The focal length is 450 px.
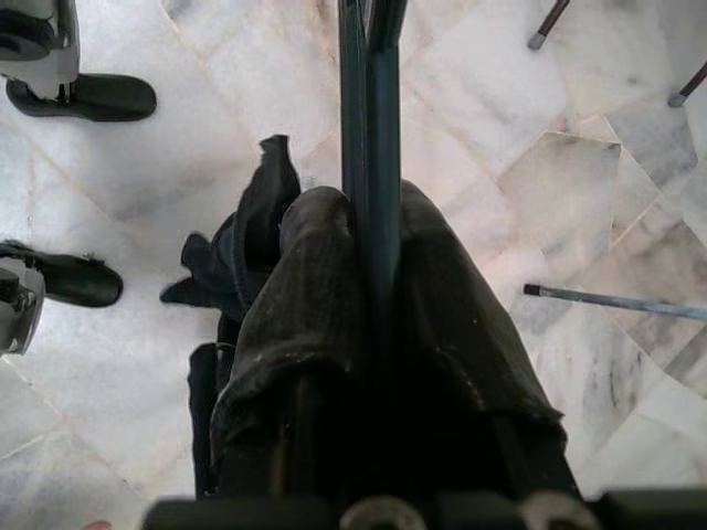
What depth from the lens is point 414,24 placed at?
0.85 m

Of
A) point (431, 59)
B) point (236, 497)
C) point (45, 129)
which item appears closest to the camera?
point (236, 497)

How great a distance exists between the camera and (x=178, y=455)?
2.456 ft

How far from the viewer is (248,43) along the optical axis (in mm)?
752

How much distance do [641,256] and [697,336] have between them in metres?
0.28

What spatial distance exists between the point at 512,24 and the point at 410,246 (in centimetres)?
102.2

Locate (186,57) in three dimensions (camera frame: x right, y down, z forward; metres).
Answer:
(-0.272, -0.328, 0.729)

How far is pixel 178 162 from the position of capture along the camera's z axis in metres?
0.73

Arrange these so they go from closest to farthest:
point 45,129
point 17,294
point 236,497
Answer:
point 236,497
point 17,294
point 45,129

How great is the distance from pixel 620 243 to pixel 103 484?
3.715ft

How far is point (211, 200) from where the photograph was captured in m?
0.74

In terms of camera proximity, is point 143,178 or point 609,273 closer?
point 143,178

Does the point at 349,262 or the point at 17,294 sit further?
the point at 17,294

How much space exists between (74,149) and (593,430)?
117.5cm

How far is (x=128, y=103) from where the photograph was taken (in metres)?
0.68

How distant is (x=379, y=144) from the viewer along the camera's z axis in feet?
0.21

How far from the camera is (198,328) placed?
745mm

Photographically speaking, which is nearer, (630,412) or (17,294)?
(17,294)

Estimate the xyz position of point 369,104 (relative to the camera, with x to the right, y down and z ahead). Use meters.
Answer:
(0.002, -0.023, 0.067)

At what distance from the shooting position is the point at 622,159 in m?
1.01

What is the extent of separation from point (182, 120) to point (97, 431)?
520 mm

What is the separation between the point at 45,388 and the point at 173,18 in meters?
0.62

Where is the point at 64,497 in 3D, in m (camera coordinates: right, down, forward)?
(-0.456, 0.378, 0.706)
